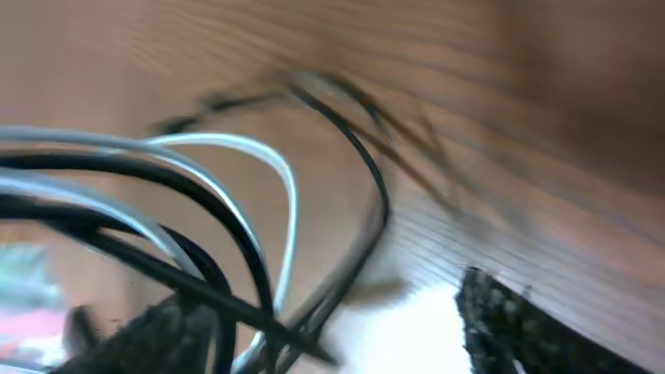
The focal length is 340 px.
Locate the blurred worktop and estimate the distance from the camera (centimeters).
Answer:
(520, 104), 14.8 centimeters

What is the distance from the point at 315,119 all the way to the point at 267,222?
8.6cm

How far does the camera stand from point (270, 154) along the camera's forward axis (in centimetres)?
25.3

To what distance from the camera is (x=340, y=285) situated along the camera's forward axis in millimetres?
210

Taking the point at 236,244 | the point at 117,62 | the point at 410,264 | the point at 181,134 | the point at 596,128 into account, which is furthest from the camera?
the point at 117,62

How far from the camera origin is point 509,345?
2.96 inches

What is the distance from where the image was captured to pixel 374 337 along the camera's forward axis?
19.5cm

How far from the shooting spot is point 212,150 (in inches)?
11.89

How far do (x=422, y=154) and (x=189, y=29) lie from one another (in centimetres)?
27.9

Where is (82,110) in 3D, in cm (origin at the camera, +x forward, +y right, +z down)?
(54.6, -40.3, -12.2)

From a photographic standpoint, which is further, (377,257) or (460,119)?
(377,257)

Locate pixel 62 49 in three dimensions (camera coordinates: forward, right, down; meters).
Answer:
(0.627, -0.501, -0.256)

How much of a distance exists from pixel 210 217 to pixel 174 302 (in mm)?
241

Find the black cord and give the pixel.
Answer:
[376, 178]

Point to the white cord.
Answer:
(286, 175)

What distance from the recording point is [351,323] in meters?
0.20

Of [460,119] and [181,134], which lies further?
[181,134]

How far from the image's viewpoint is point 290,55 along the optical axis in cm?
24.1

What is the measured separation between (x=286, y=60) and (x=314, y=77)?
1.28 inches

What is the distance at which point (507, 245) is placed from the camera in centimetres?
15.1
